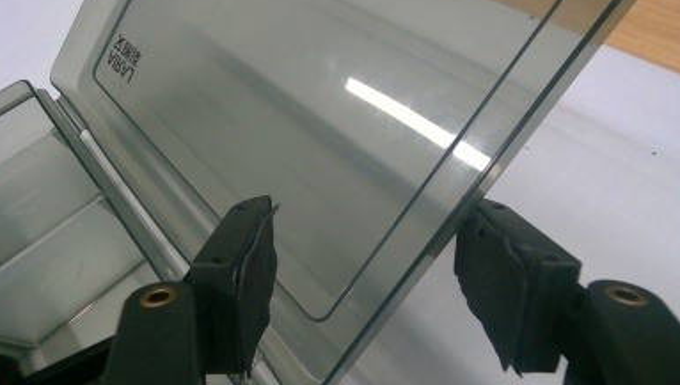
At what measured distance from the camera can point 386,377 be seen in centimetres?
12.9

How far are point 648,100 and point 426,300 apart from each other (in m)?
0.14

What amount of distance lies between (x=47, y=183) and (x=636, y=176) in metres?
0.25

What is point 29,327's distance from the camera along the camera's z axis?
14.0cm

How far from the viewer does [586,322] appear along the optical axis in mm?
64

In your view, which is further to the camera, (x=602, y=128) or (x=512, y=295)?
(x=602, y=128)

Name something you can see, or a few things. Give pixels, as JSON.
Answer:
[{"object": "lid", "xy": [311, 121]}]

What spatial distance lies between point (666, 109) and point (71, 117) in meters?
0.26

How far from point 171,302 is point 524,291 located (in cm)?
6.2

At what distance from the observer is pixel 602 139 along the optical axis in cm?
16.8

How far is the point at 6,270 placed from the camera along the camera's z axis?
0.12 metres

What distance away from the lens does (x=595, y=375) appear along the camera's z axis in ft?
0.20

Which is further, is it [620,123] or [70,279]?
[620,123]

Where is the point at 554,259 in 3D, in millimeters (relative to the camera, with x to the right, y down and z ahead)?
(40, 12, 71)

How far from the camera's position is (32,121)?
6.73 inches

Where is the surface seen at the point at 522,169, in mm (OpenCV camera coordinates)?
(77, -10, 165)

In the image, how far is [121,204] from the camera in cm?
12.9

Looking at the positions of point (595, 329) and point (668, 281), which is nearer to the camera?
point (595, 329)
